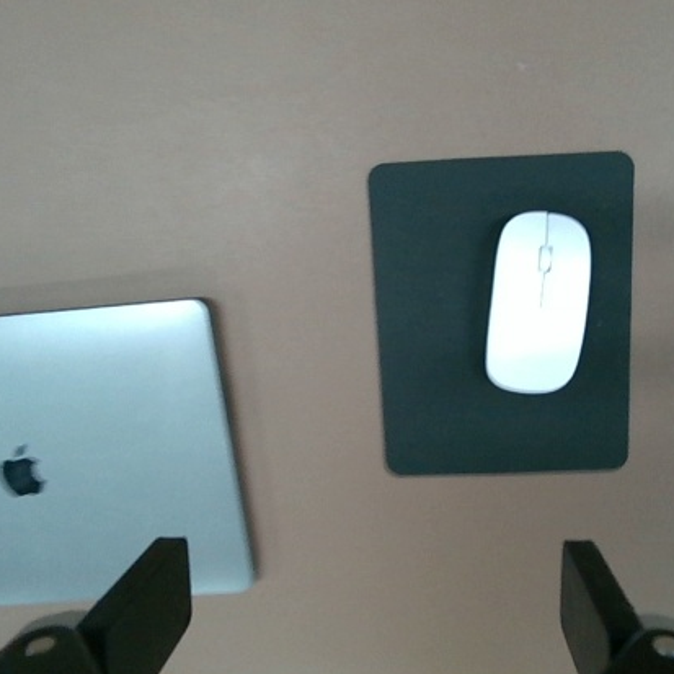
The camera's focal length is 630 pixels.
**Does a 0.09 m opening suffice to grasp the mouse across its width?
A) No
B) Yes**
B

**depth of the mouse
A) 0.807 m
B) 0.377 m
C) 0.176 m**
B

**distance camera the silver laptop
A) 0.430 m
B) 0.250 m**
A

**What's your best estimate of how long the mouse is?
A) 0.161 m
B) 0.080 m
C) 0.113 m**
C

